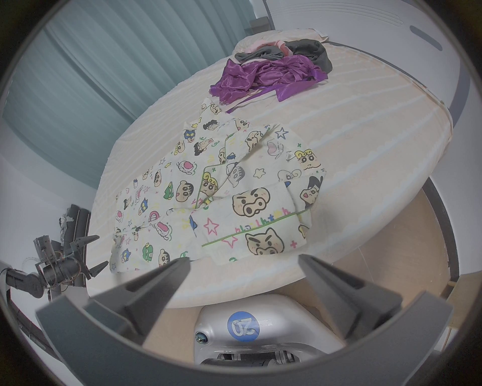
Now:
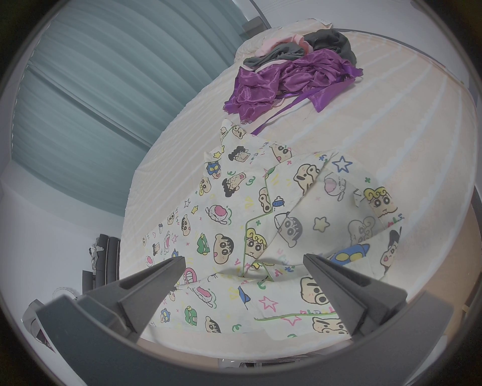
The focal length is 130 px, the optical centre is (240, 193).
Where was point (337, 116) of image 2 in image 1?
[293, 105]
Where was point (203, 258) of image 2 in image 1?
[167, 202]
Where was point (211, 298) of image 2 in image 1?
[168, 232]
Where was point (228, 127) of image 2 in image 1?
[207, 104]
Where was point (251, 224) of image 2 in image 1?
[208, 169]
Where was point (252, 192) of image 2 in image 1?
[214, 151]
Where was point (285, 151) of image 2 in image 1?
[244, 124]
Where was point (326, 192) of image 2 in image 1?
[268, 153]
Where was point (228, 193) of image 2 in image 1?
[197, 153]
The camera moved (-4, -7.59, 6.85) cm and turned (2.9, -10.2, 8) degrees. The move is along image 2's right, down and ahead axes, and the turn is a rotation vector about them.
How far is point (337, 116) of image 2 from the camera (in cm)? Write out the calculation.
Match in image 1: (293, 105)
Lens distortion: too large to triangulate
Estimated depth ≈ 19.3 cm
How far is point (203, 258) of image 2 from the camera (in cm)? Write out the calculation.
Match in image 1: (167, 202)
Lens distortion: too large to triangulate
Estimated depth ≈ 24.0 cm
